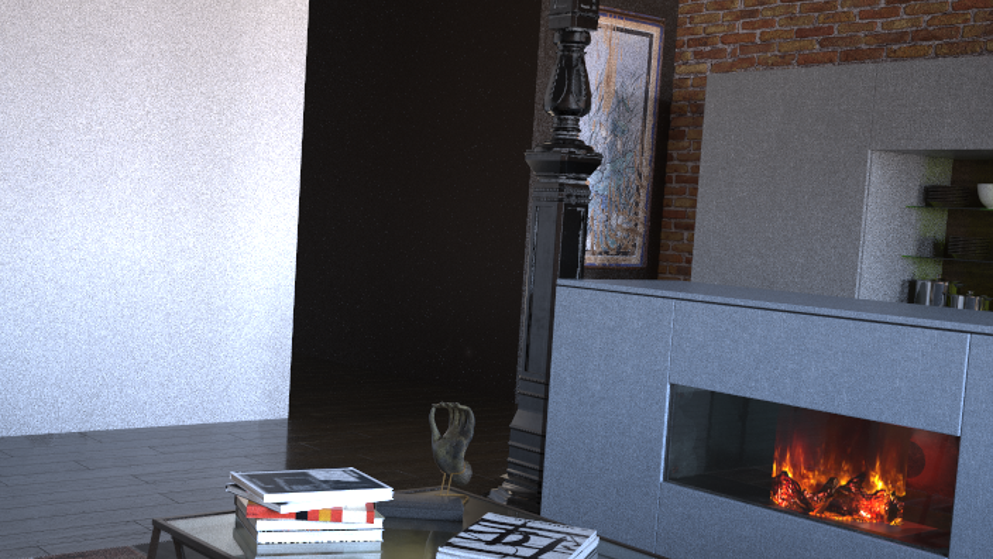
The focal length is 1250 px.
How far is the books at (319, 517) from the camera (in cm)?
245.2
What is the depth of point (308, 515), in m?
2.416
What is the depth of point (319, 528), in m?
2.443
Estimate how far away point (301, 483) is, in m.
2.437
